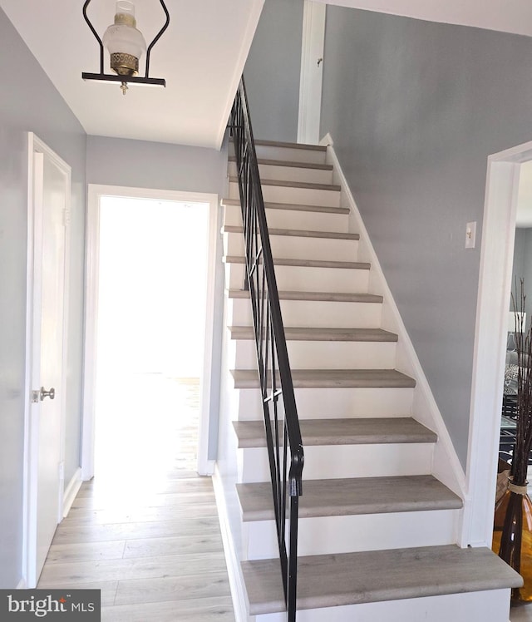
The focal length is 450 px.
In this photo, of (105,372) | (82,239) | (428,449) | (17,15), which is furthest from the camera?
(105,372)

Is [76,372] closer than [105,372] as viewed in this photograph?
Yes

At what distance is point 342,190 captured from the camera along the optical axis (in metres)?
3.64

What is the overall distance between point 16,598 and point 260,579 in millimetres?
1046

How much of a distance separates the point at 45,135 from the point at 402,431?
2.30 metres

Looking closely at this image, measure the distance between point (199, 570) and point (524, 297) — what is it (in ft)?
7.26

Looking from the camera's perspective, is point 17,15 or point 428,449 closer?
point 17,15

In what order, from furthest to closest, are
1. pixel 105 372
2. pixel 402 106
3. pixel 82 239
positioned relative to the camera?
pixel 105 372
pixel 82 239
pixel 402 106

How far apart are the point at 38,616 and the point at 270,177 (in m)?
3.17

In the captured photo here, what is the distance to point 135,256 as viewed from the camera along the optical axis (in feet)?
22.5

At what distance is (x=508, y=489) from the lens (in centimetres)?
227

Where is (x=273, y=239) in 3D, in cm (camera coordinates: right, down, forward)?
(5, -49, 313)

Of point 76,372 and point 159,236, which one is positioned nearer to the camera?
point 76,372

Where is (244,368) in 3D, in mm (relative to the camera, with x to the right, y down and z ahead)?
(-120, 328, 2580)

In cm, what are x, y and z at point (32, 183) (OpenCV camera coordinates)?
(-103, -56, 200)

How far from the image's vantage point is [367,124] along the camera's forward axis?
3240 millimetres

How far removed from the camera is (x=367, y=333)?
274cm

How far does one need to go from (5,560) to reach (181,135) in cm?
256

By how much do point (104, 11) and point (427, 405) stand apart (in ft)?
7.38

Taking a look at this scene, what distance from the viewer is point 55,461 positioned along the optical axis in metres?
2.65

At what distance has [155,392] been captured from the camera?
19.8ft

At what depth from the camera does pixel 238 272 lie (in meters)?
2.88

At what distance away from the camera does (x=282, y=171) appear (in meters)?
3.76
